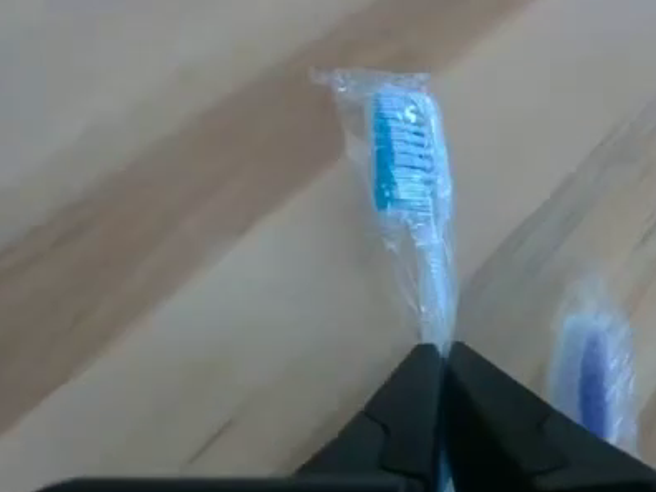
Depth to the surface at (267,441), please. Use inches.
4.6 inches.
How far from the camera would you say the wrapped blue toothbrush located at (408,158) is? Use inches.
Looks like 5.0 inches.
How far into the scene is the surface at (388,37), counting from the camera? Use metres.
0.146 metres from the camera.
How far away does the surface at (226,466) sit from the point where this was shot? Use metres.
I'd estimate 0.116 metres.
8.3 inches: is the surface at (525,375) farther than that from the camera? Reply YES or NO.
NO
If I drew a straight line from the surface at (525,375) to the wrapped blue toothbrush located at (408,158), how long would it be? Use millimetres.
My estimate is 59 millimetres.
